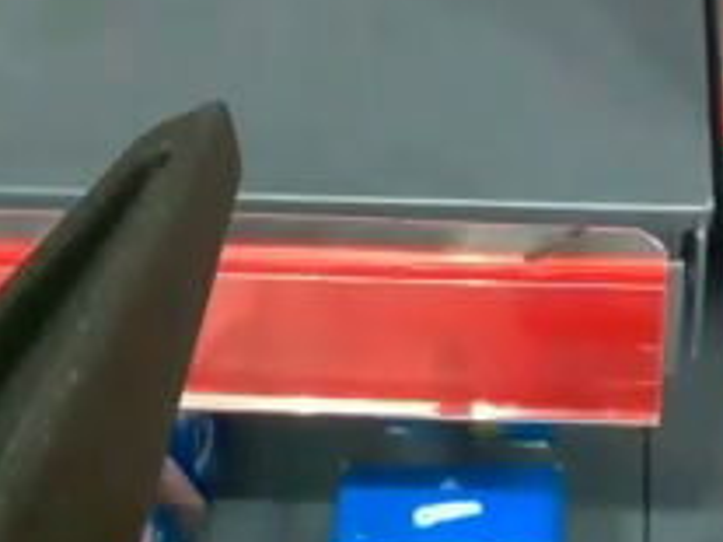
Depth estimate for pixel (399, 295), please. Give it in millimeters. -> Around 235 mm.
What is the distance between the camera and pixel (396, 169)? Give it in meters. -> Around 0.239 m.
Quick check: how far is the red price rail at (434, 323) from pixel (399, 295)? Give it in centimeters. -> Around 0.9 cm.
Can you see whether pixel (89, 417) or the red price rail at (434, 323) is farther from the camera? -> The red price rail at (434, 323).
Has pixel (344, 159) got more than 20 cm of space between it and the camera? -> Yes.
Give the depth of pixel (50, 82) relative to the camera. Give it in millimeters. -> Around 268 mm.
